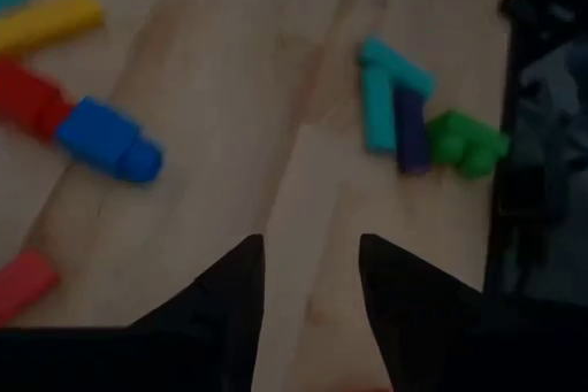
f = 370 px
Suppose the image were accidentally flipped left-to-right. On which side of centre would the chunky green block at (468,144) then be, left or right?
left

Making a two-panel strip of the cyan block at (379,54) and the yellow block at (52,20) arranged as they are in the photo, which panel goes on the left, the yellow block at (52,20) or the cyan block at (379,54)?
the yellow block

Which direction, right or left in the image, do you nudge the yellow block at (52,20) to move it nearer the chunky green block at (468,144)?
right

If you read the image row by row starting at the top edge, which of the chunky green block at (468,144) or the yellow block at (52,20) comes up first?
the yellow block

